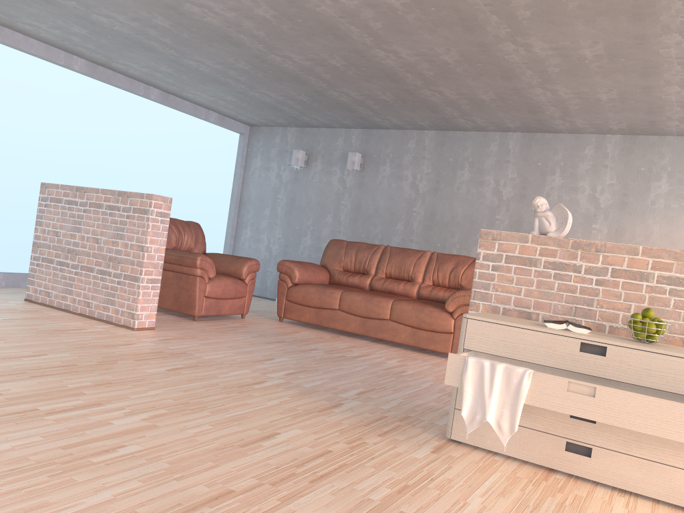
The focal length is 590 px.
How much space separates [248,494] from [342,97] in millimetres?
5134

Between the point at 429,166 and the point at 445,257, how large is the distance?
1612 millimetres

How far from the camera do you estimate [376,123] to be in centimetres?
743

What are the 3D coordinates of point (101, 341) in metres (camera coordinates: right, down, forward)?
(-1.61, 0.57, 3.97)

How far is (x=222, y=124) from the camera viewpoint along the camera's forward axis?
8281 millimetres

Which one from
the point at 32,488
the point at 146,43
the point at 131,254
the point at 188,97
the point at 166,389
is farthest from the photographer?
the point at 188,97

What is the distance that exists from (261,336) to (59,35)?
11.3 ft

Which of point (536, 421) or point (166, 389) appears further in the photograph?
point (166, 389)

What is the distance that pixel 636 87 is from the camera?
15.7ft

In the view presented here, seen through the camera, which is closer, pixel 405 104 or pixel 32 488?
pixel 32 488

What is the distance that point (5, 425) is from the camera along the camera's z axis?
7.30 ft

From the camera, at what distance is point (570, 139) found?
6.56 m

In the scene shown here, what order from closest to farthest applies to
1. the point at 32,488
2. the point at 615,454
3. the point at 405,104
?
the point at 32,488, the point at 615,454, the point at 405,104

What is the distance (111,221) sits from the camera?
187 inches

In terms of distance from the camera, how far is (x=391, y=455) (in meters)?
2.51

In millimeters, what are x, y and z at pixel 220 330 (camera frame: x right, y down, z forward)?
(-1057, 640, 5135)

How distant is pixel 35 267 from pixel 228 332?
1.81 m

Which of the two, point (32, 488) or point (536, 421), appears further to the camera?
point (536, 421)

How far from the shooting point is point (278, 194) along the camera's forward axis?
27.8ft

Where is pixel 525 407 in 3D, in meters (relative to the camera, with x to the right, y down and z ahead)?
(0.82, 0.67, 2.65)

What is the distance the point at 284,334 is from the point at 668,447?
3525mm

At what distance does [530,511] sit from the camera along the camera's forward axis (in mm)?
2113

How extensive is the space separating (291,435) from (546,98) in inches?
164
